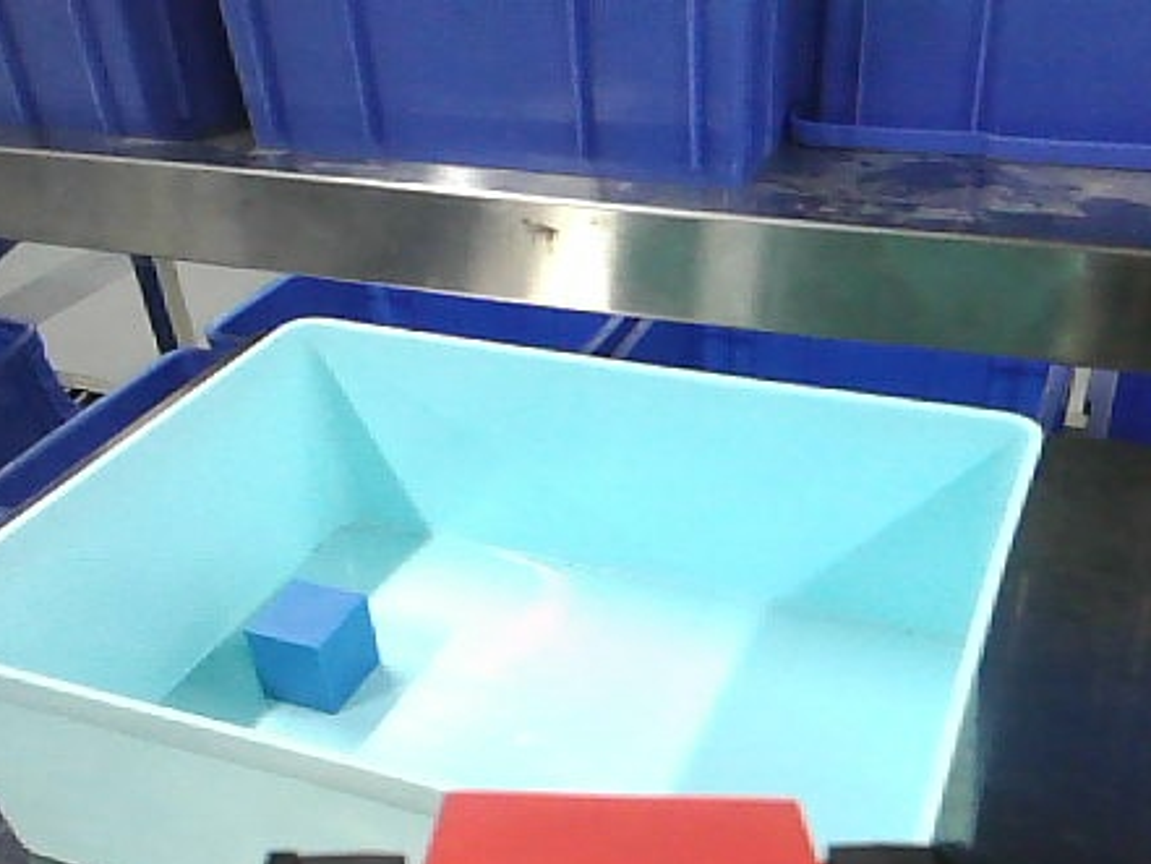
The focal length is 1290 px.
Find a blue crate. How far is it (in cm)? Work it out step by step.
Pixel: (653, 90)
Edges: (246, 91), (807, 91)
Size in the image = 807 - 246 = 561 px
Actual size: about 32.9 cm
Depth = focal length * actual size / size in the image = 1290 * 32.9 / 561 = 75.7 cm
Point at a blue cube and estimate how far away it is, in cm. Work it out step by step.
Pixel: (311, 640)
Edges: (245, 628), (377, 661)
Size in the image = sqrt((377 - 245)^2 + (661 - 628)^2) = 136 px
Actual size: about 5.3 cm
Depth = focal length * actual size / size in the image = 1290 * 5.3 / 136 = 50.3 cm
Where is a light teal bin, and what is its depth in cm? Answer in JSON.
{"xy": [643, 575], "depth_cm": 56.1}
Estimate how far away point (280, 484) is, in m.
0.549
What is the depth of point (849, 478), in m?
0.499
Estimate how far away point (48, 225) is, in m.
0.799
